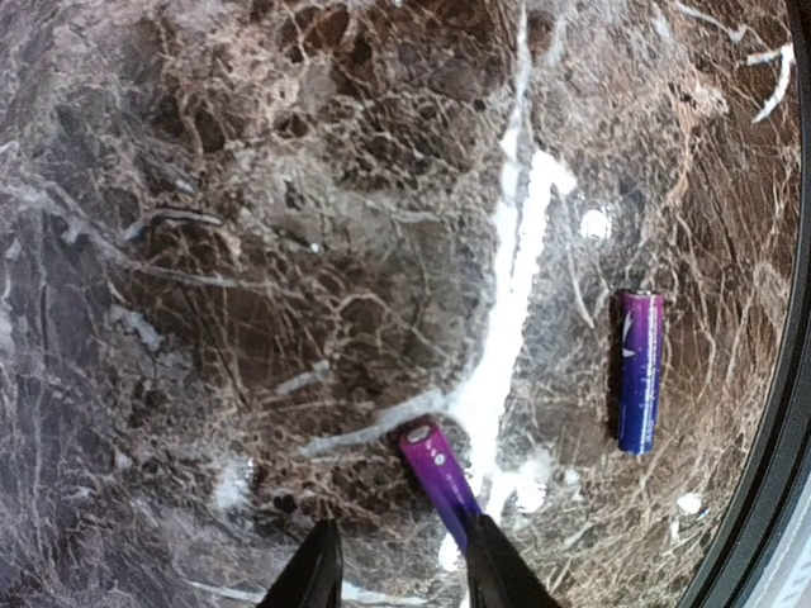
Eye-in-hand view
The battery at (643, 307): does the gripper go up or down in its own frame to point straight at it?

up

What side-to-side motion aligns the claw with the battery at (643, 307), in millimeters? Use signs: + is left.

-57

